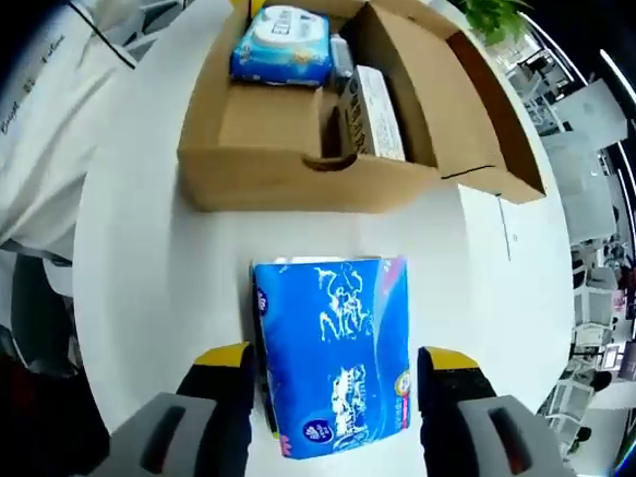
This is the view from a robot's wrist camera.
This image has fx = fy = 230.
[INFO] distance from camera to the point at column 358, row 359: 119 millimeters
[INFO] estimated 3D distance, the point at column 266, row 250 to the point at column 352, row 134: 123 millimeters
[INFO] the point at column 224, row 120 observed depth: 189 millimeters
[INFO] the point at column 224, row 120 / the point at column 237, row 289 distance: 158 millimeters
[INFO] the point at column 266, row 250 distance from viewpoint: 182 millimeters
[INFO] the point at column 304, row 409 distance to camera: 104 millimeters
[INFO] camera range gap the point at column 352, row 134 over the point at column 334, row 283: 59 millimeters
[INFO] camera range to the point at column 237, row 289: 170 millimeters
